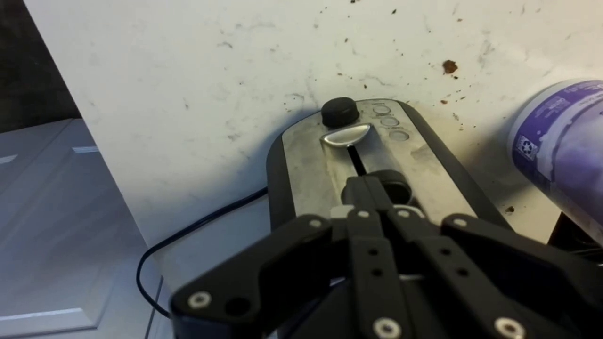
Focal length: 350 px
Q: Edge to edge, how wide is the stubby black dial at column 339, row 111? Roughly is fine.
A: 27 mm
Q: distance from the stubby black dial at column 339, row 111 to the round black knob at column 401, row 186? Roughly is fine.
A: 94 mm
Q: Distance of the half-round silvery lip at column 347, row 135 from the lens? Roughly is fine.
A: 258 mm
